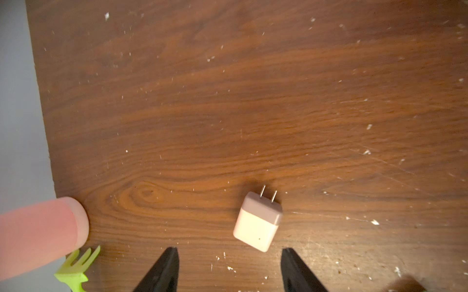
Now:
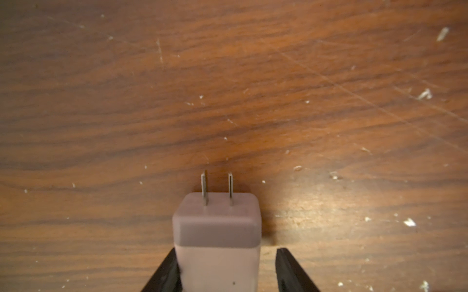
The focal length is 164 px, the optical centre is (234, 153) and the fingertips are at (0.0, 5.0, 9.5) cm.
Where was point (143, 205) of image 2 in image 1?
[224, 202]
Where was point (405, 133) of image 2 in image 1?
[360, 170]
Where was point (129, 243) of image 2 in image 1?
[213, 222]
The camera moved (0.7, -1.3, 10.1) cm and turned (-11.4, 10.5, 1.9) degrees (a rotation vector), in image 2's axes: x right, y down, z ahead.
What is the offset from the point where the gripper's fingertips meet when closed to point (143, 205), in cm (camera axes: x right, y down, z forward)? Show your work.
In image 1: (224, 202)
Lens distortion: small
Corrected for the turn = (224, 202) rotated by (11.4, -10.5, -1.9) degrees = (195, 170)
Disparity in x = 195 − 143 = 52 px
Pixels from centre = 195 − 234 = -39 px
Depth = (focal length × move right − pixels from centre × move ahead) / disparity = (164 × 0.7 − (-39) × 10.1) / 52 = (114.8 − (-393.9)) / 52 = 508.7 / 52 = 9.8 cm
Right of the camera ≈ -5.4 cm
Down from the camera ≈ 2.9 cm
Offset = (right, down, depth) − fingertips = (-5.4, 2.9, 9.8) − (0.0, 5.0, 9.5) = (-5.4, -2.1, 0.3) cm
Between the fingers? no
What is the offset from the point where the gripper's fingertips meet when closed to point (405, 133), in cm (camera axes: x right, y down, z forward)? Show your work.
In image 1: (360, 170)
Lens distortion: small
Corrected for the turn = (360, 170) rotated by (11.4, -10.5, -1.9) degrees = (318, 134)
Disparity in x = 318 − 405 = -87 px
Pixels from centre = 318 − 234 = 84 px
Depth = (focal length × move right − pixels from centre × move ahead) / disparity = (164 × 0.7 − 84 × 10.1) / (-87) = (114.8 − 848.4) / (-87) = -733.6 / (-87) = 8.4 cm
Right of the camera = (x − centre x) × depth / focal length = (405 − 234) × 8.4 / 164 = 8.8 cm
Down from the camera = (y − centre y) × depth / focal length = (133 − 153) × 8.4 / 164 = -1.0 cm
Offset = (right, down, depth) − fingertips = (8.8, -1.0, 8.4) − (0.0, 5.0, 9.5) = (8.8, -6.0, -1.1) cm
Between the fingers? no
